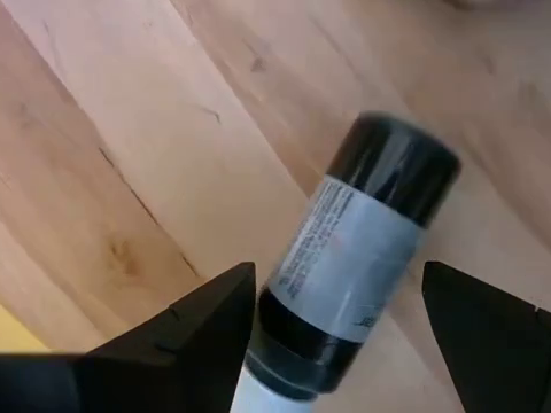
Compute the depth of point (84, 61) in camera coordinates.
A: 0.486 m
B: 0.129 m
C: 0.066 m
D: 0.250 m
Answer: B: 0.129 m
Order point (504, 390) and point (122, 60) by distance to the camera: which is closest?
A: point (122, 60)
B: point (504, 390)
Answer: B: point (504, 390)
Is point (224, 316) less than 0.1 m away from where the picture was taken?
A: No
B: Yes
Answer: B: Yes
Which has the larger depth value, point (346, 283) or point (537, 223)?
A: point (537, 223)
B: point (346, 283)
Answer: A: point (537, 223)
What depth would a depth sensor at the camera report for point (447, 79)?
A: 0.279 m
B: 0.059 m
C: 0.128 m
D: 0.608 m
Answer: C: 0.128 m
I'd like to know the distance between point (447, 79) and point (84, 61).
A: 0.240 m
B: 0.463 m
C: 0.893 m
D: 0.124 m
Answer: D: 0.124 m
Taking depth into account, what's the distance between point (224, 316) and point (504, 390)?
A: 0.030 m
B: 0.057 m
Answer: B: 0.057 m
